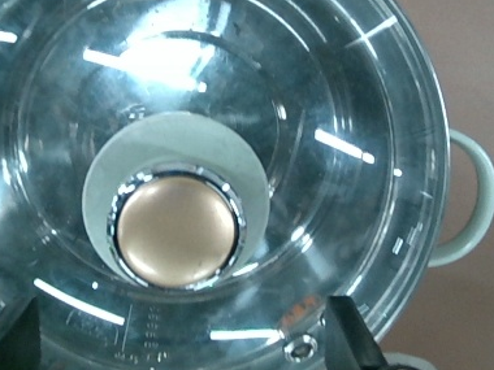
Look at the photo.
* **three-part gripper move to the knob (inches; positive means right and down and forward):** (-0.1, -1.0, 0.2)
